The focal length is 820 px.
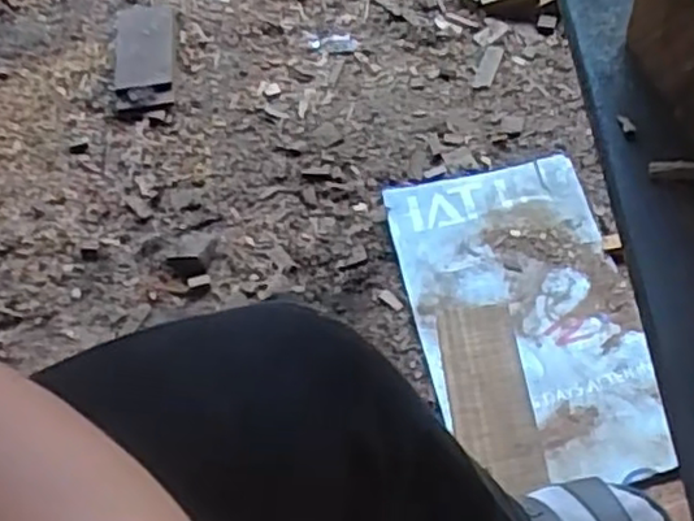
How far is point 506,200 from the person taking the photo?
1.32 metres

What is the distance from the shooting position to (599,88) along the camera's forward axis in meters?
0.24

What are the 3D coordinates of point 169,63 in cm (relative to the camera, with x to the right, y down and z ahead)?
(-31.9, -36.9, 156.0)

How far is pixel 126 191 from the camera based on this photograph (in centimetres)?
145.2

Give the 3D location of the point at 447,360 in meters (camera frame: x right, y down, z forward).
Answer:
(0.116, 0.111, 0.920)

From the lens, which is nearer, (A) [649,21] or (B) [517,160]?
(A) [649,21]

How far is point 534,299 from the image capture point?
1.22m

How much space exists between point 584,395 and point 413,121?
601 millimetres

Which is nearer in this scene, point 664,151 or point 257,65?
point 664,151

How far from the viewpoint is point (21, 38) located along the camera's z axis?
1779mm

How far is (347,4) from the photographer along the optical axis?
1695 mm

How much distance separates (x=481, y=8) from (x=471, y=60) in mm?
145

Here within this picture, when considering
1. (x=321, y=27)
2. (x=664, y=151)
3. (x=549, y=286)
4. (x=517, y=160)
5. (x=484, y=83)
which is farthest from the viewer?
(x=321, y=27)

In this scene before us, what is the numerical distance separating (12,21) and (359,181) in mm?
909

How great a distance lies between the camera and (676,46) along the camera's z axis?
0.739 ft

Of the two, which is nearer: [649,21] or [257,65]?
[649,21]

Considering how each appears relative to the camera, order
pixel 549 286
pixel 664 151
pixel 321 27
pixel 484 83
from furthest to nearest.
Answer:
1. pixel 321 27
2. pixel 484 83
3. pixel 549 286
4. pixel 664 151

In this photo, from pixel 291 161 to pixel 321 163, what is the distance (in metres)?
0.06

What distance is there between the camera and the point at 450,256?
1.27m

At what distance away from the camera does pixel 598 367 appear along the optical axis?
113.8 cm

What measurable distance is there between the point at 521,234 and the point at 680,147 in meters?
1.08

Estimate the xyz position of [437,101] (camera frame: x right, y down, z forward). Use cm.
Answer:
(17.1, -29.7, 149.8)

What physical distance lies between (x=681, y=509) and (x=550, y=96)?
780mm
